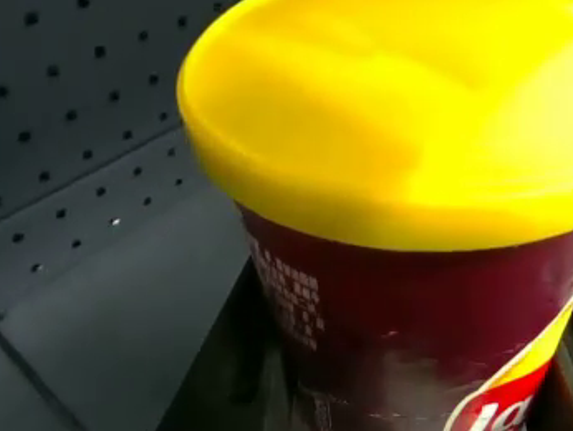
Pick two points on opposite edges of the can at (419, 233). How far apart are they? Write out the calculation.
Actual size ≈ 5.7 cm
Opposite edges: (184, 119), (571, 308)
Apparent size = √((571 − 184)² + (308 − 119)²) = 431 px
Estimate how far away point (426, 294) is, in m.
0.07
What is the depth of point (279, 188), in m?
0.06
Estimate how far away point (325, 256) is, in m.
0.07
